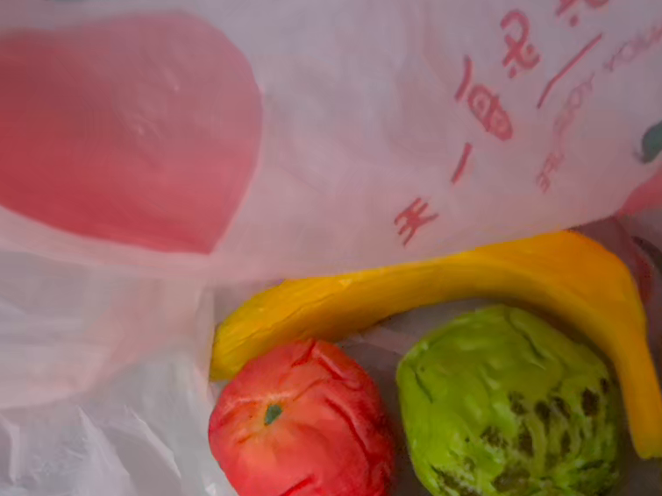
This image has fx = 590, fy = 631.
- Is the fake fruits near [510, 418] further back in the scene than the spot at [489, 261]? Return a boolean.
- false
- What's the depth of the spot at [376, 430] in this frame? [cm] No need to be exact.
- 21 cm
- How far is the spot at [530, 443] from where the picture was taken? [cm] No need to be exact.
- 18 cm
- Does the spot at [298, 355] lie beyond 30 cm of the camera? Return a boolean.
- false
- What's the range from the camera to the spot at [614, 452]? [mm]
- 190 mm
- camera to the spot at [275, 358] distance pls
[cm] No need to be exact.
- 23 cm
